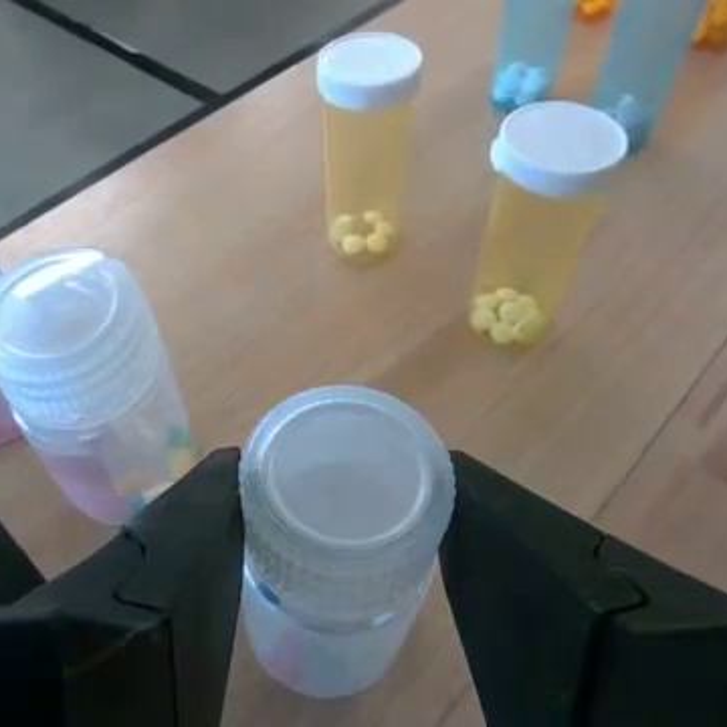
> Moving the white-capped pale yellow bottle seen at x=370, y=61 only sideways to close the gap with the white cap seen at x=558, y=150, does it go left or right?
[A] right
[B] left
[A]
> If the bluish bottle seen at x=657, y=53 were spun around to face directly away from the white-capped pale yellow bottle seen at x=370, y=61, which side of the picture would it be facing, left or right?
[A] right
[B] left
[A]
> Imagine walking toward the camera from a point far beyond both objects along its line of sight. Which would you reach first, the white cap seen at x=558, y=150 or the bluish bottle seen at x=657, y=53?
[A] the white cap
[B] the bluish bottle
[B]
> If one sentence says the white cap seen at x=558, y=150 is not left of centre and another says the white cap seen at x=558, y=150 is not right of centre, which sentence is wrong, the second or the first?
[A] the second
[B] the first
[A]
